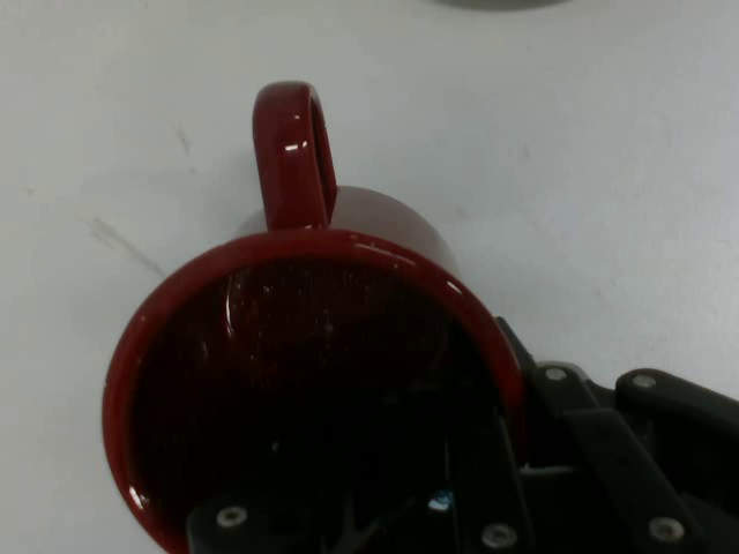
Pixel <538, 52> has a depth from the camera of 10 inches.
In the real scene, pixel <538, 52> and pixel <478, 89> are separated by 1 inch, point to point.
Pixel <225, 23> lies at roughly 11 inches from the camera.
In this image, the depth of pixel <665, 202> is roughly 9 inches.
Pixel <25, 284> appears at a camera distance of 11 inches.
The depth of pixel <478, 89> is 10 inches.
Pixel <396, 107> appears at a camera distance of 10 inches.
The distance of pixel <665, 202> from pixel <396, 107> is about 4 inches.
